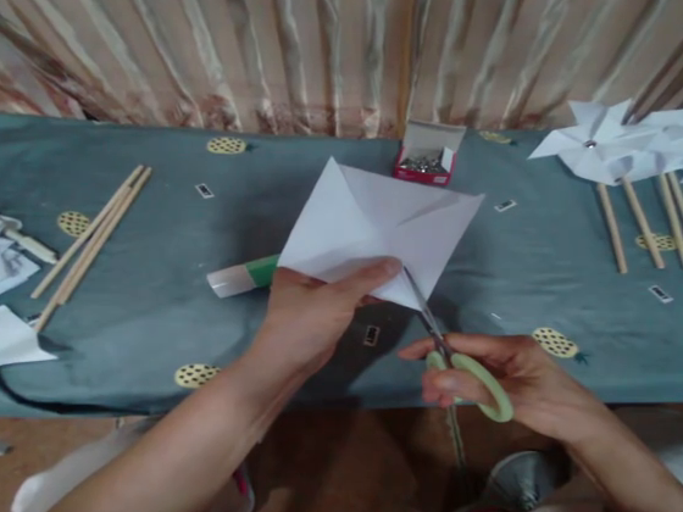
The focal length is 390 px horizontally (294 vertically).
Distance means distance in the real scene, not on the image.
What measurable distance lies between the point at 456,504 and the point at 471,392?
605 millimetres

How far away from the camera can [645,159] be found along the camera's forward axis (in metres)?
0.415

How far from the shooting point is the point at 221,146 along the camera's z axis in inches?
16.84

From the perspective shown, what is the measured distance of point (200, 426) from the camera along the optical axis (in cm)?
19.0

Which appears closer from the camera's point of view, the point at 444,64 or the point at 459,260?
the point at 459,260

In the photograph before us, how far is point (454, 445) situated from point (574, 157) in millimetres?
614

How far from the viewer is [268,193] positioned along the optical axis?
0.401 meters

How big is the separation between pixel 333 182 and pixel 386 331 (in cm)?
16.4

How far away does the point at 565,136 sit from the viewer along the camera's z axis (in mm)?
432

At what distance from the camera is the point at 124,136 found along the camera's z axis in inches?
17.46

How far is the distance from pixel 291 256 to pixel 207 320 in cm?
13.2

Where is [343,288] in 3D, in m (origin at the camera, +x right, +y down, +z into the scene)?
(0.002, 0.025, 0.221)

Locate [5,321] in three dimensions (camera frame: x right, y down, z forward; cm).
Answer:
(-27.6, 7.2, 32.2)

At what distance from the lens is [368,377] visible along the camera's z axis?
0.963ft

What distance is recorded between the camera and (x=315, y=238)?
0.248 m

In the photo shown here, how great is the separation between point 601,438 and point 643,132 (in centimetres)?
40.5

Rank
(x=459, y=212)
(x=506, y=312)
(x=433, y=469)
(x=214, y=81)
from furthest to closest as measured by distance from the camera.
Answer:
1. (x=214, y=81)
2. (x=433, y=469)
3. (x=506, y=312)
4. (x=459, y=212)

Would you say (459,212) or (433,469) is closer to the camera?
(459,212)

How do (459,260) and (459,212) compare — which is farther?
(459,260)

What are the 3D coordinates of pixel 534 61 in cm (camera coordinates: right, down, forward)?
(30.5, -39.9, 67.1)

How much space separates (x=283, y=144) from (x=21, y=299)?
0.307 meters

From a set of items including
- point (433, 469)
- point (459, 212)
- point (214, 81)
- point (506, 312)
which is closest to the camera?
point (459, 212)

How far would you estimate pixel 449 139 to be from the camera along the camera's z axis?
1.290 feet
